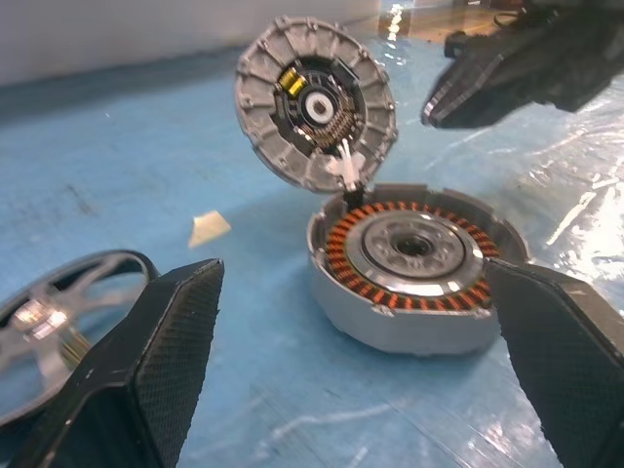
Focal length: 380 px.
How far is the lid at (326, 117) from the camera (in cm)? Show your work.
Real size ~ 8.5 cm
Opposite edges: (253, 44), (378, 169)
Size in pixels = sqrt((378 - 253)**2 + (169 - 44)**2) = 177 px
Distance from the camera = focal length * real size / size in pixels = 380 * 8.5 / 177 = 18.2 cm
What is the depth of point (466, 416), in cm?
14.4
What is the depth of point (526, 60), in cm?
13.6
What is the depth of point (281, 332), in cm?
17.8
